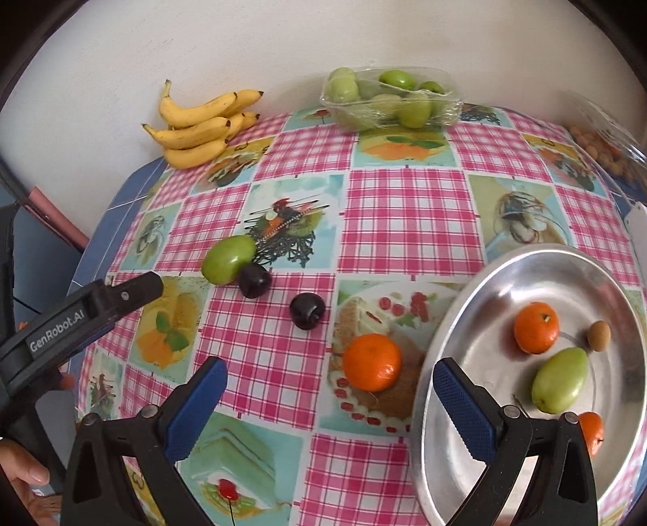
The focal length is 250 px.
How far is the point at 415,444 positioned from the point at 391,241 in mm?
157

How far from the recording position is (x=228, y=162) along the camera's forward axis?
13.25 inches

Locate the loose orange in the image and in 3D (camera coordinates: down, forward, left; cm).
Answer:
(371, 363), at (4.5, 13.9, -2.5)

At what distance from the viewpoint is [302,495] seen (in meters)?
0.133

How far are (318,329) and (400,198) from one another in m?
0.143

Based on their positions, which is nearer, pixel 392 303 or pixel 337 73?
pixel 392 303

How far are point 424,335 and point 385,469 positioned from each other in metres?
0.100

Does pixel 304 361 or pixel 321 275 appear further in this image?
pixel 321 275

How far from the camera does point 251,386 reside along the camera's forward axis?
179mm

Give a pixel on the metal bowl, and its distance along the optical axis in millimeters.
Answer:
(456, 324), 133 millimeters

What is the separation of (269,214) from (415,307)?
17.7cm

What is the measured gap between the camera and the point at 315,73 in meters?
0.301

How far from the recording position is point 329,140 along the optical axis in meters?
0.293

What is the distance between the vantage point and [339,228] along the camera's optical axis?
0.223 m

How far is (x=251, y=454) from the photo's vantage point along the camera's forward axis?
0.507ft

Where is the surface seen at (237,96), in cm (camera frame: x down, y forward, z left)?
(-31.9, 31.1, 15.4)

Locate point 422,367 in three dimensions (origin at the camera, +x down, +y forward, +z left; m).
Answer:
(0.046, 0.127, -0.053)

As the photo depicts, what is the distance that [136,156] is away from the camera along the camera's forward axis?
469 mm

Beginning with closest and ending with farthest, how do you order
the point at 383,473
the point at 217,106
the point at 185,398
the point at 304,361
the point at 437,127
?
the point at 185,398 → the point at 383,473 → the point at 304,361 → the point at 437,127 → the point at 217,106
